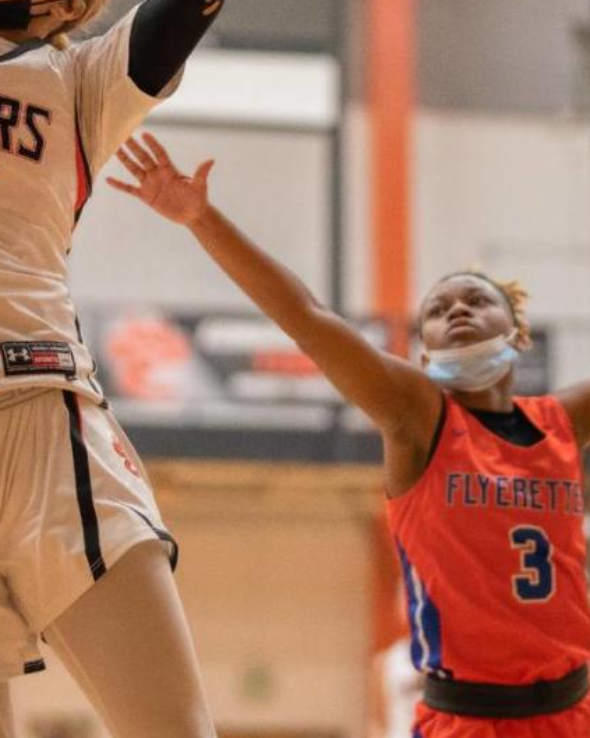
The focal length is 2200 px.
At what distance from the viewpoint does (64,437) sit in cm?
333

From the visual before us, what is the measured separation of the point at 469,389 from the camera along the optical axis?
15.5 ft

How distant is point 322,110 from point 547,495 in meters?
13.8

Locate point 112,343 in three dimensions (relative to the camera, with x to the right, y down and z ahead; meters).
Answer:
(-1.43, -0.20, 17.20)

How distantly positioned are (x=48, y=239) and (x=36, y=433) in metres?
0.33

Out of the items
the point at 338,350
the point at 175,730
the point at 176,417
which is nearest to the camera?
the point at 175,730

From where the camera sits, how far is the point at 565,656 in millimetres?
4505

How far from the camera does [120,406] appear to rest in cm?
1706

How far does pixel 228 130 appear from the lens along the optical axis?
60.0 feet

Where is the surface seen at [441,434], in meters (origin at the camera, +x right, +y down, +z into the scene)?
(0.30, 0.14, 4.62)

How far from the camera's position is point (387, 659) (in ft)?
28.5

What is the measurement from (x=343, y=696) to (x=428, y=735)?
1467 cm

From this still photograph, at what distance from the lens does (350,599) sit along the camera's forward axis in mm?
19232

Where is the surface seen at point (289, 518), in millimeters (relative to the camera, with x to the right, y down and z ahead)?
(-50, 1298, 19185)

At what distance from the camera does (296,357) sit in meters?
17.3

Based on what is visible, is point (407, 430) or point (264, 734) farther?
point (264, 734)

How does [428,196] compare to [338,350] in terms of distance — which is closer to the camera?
[338,350]

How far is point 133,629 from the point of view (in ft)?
10.9

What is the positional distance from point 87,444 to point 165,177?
925mm

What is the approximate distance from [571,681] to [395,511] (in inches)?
19.6

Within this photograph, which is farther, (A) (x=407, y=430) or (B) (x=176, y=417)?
(B) (x=176, y=417)

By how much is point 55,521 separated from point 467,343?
5.34ft

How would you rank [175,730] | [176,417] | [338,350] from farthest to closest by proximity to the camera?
[176,417]
[338,350]
[175,730]
